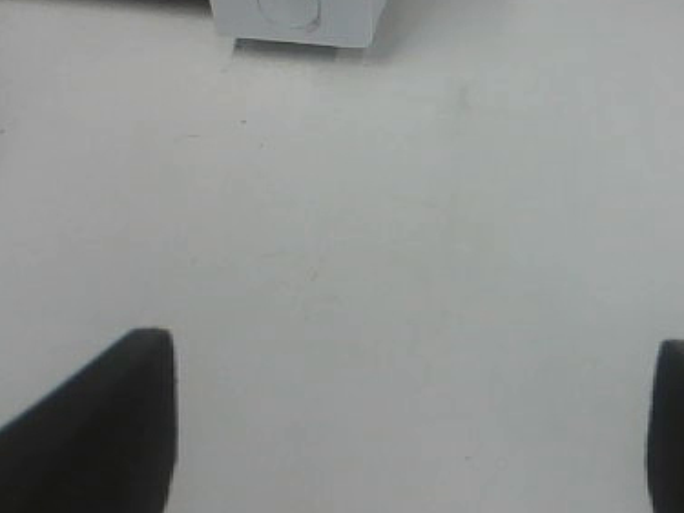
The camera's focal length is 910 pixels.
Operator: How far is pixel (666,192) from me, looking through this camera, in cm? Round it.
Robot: 46
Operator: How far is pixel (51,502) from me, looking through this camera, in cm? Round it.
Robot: 8
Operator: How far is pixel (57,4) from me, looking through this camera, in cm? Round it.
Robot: 57
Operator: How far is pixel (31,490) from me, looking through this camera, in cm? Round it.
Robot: 8
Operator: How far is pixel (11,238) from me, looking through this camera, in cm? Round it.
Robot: 46
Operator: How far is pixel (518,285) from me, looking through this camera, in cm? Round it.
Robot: 43
